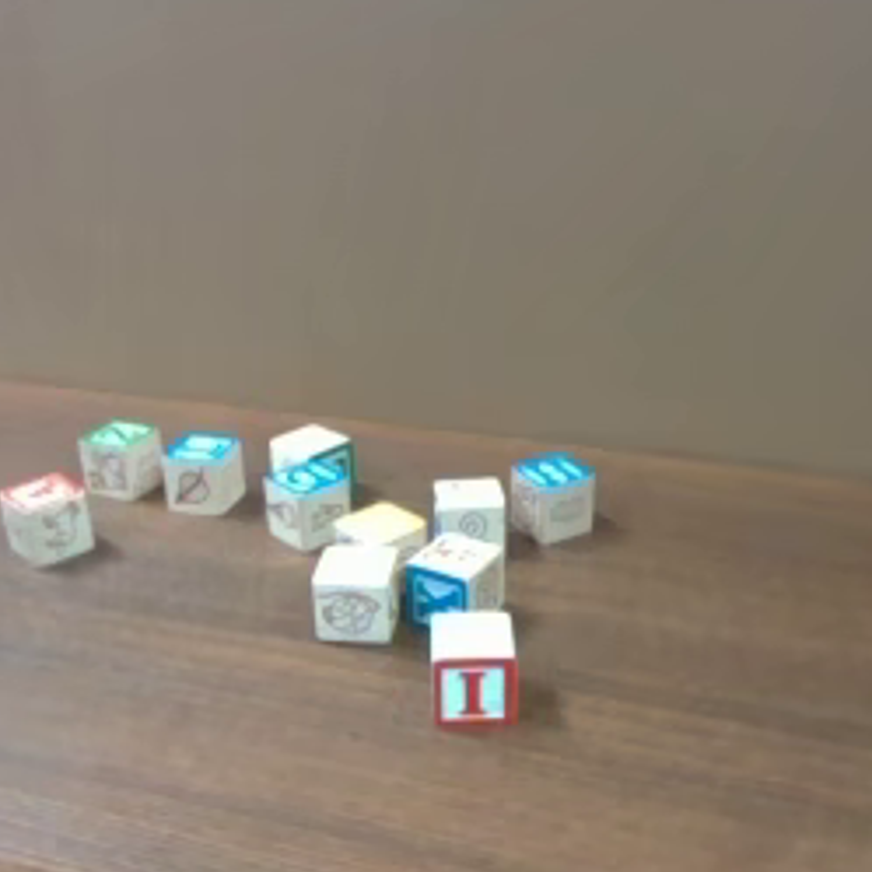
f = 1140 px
What does the pale apple-marked cube at (40, 509) measure across?
[A] 2.3cm
[B] 3.7cm
[C] 1.4cm
-> B
What's the distance from my viewpoint to the pale apple-marked cube at (40, 509)?
[A] 51.3cm
[B] 35.4cm
-> A
